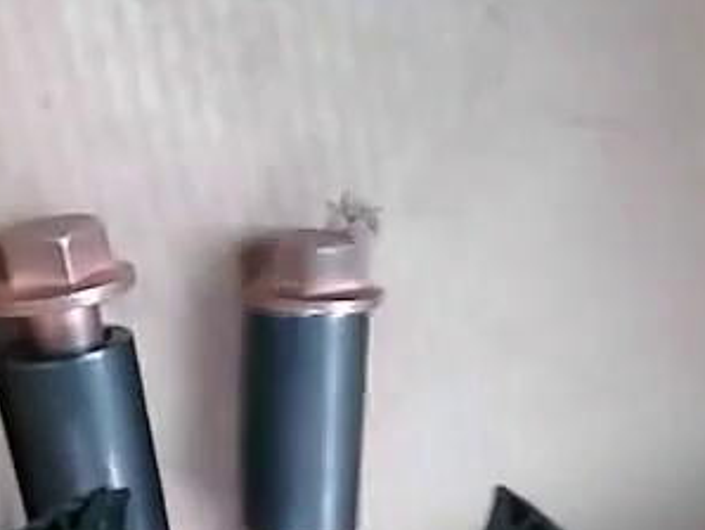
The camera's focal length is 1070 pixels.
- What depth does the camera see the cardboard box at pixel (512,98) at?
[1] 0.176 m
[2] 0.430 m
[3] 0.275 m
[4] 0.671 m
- [1]
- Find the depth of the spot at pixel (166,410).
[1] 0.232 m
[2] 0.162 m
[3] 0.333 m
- [2]
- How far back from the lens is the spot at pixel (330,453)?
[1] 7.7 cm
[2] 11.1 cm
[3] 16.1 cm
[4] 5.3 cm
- [3]
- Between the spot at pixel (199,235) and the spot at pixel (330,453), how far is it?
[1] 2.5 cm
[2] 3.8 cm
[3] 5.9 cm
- [2]
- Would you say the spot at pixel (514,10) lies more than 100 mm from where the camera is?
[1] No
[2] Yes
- [2]
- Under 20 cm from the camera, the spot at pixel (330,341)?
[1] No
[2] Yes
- [2]
